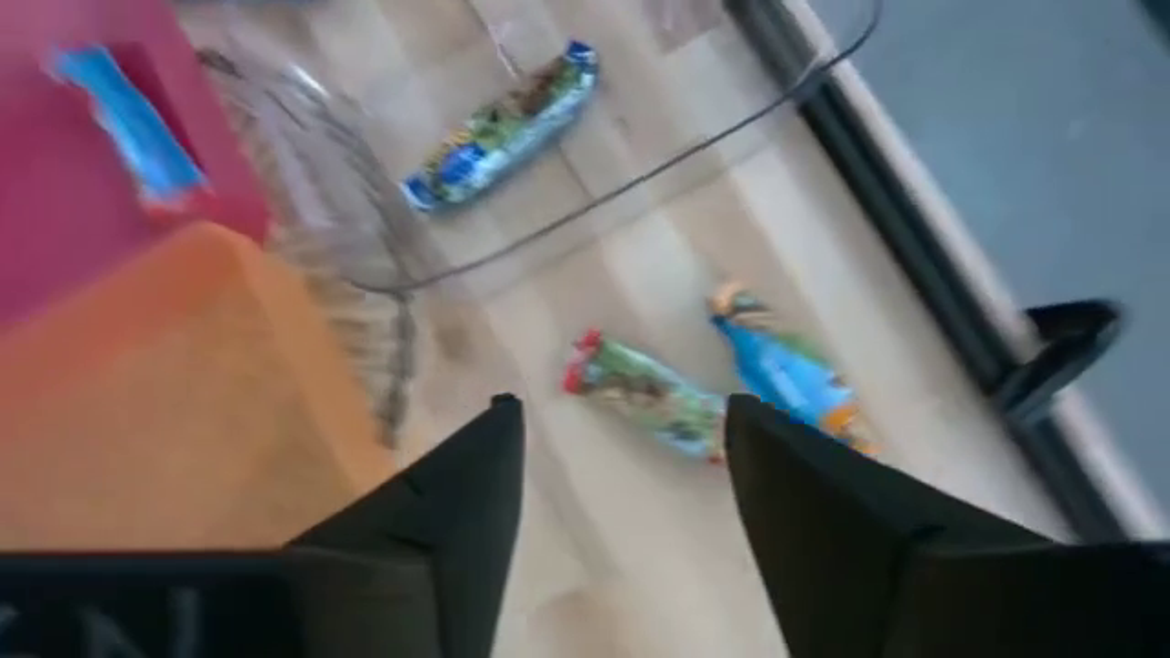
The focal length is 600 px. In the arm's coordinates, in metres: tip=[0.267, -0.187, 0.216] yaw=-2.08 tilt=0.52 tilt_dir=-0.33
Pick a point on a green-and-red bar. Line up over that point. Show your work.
Green-and-red bar: at (644, 395)
Spot straight below the gripper: (642, 420)
Error right in the picture: about 0.001 m
Error up in the picture: about 0.013 m
Picture right, in the arm's axes = (cos(yaw), sin(yaw)) = (cos(-2.08), sin(-2.08)) = (-0.487, -0.873)
Picture up, in the arm's axes = (-sin(yaw), cos(yaw)) = (0.873, -0.487)
Move = error right * picture right + error up * picture up = 0.001 * (-0.487, -0.873) + 0.013 * (0.873, -0.487) = (0.011, -0.007) m
Goal = tip + move = (0.267, -0.187) + (0.011, -0.007) = (0.278, -0.194) m
Length of the move = sqrt(0.011^2 + (-0.007)^2) = 0.013 m
Lined up already (within 0.02 m)? 0.013 < 0.02, so yes
